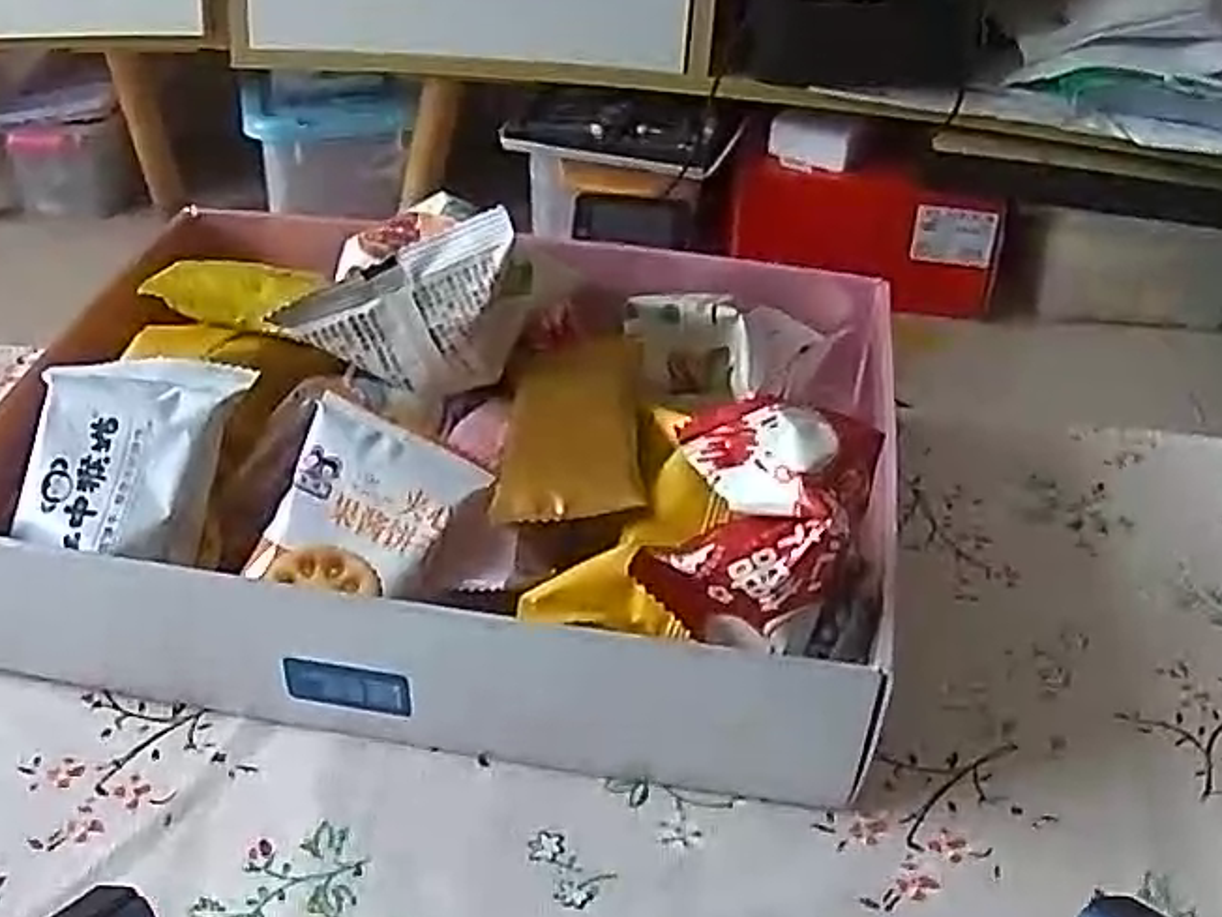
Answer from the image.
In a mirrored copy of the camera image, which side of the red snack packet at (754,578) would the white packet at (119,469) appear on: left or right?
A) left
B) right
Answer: B
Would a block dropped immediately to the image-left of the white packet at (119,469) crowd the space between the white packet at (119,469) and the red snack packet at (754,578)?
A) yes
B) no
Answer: B
